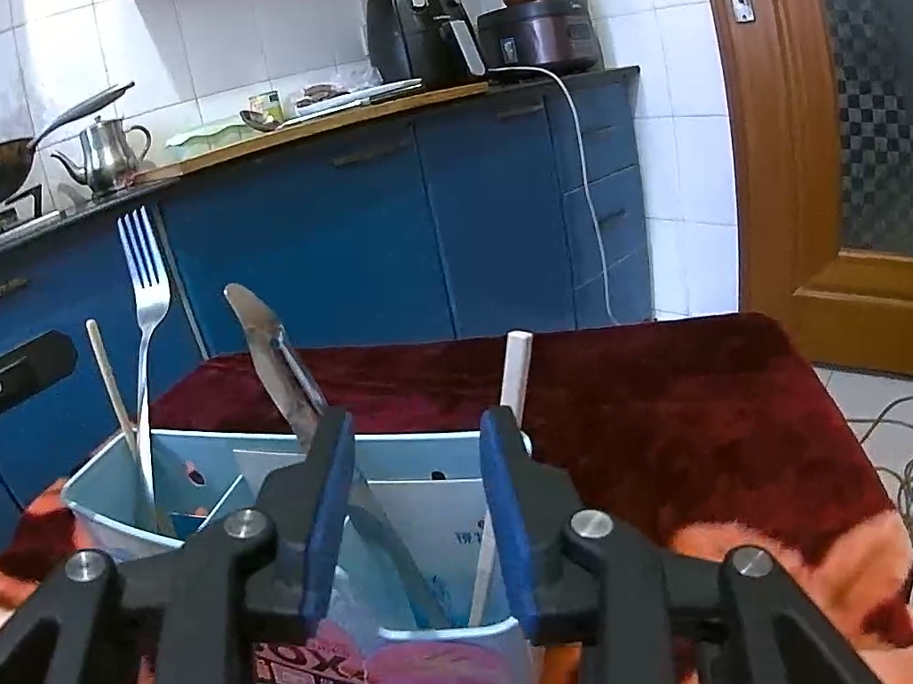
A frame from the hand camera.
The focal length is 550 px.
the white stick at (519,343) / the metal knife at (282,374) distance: 8.0 cm
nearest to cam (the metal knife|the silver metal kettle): the metal knife
